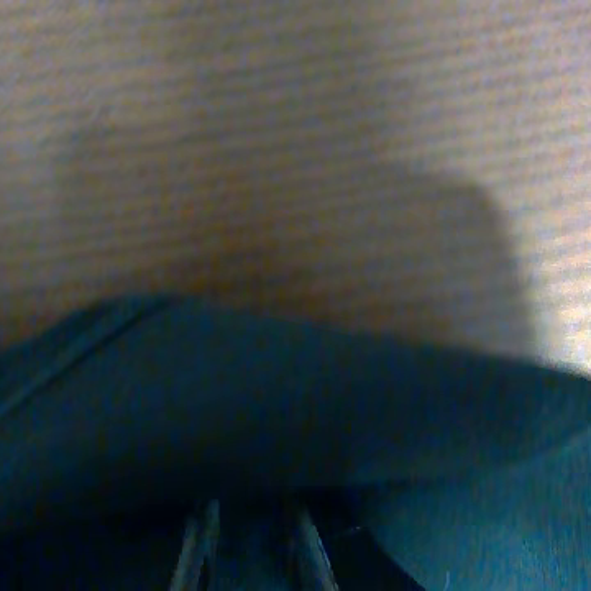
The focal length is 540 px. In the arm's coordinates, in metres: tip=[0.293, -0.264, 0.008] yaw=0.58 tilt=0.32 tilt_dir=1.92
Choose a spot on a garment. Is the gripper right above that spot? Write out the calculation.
Garment: pixel (22, 450)
Where the gripper would land: (241, 459)
Error right in the picture ≈ -0.043 m
Error up in the picture ≈ 0.002 m
Picture right, in the arm's axes = (cos(yaw), sin(yaw)) = (cos(0.58), sin(0.58)) = (0.836, 0.548)
Picture up, in the arm's axes = (-sin(yaw), cos(yaw)) = (-0.548, 0.836)
Move = error right × picture right + error up × picture up = -0.043 × (0.836, 0.548) + 0.002 × (-0.548, 0.836) = (-0.037, -0.022) m
Target = tip + move = (0.293, -0.264) + (-0.037, -0.022) = (0.256, -0.286) m
Length of the move = √((-0.037)² + (-0.022)²) = 0.043 m
Lined up (within 0.02 m)? 0.043 ≥ 0.02, so no
